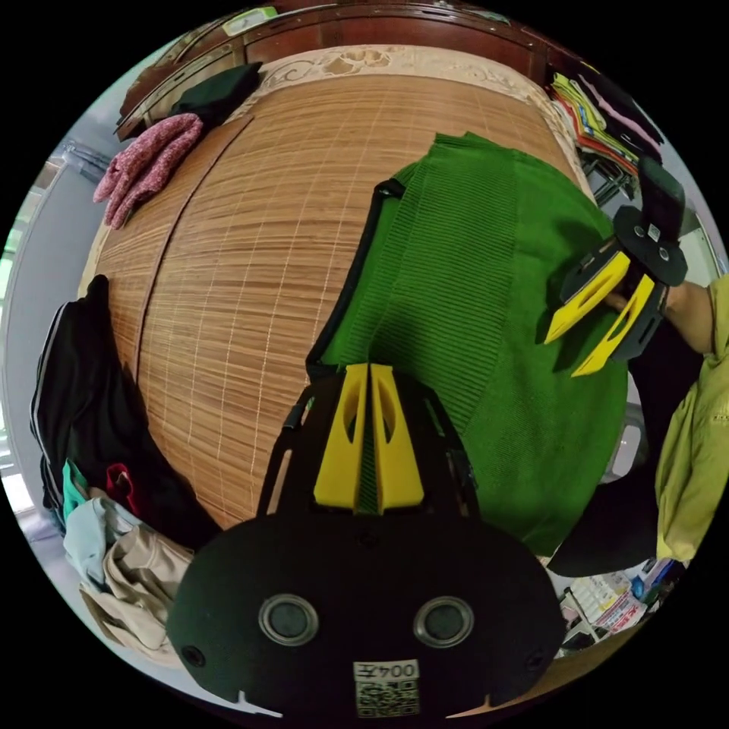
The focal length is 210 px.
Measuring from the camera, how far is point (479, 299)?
24.4cm

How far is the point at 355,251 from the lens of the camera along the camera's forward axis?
0.28 metres

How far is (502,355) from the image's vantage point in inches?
9.24

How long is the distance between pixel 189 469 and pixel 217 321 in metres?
0.31

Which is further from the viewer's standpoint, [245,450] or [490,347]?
[245,450]

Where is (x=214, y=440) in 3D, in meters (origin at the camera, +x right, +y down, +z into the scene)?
(-0.270, 0.120, 0.314)

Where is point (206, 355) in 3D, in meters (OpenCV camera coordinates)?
(-0.277, -0.030, 0.312)

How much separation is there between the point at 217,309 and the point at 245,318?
0.225ft

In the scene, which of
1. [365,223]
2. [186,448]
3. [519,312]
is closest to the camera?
[519,312]

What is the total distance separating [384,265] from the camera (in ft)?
0.89

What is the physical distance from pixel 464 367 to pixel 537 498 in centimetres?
22.3

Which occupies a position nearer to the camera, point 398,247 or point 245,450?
point 398,247

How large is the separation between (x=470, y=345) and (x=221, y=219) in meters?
0.51

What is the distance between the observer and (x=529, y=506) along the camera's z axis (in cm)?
21.3

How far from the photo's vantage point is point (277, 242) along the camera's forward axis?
29.5 centimetres

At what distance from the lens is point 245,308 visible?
30.3 centimetres

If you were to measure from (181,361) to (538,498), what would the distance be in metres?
0.64

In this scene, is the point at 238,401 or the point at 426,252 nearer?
the point at 426,252

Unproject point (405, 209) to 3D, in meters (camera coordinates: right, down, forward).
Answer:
(0.056, -0.235, 0.257)

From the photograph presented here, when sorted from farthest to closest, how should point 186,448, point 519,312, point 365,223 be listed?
1. point 186,448
2. point 365,223
3. point 519,312

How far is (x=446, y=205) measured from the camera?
245 mm

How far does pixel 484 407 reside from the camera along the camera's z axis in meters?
0.23

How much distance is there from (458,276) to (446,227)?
7.8 centimetres
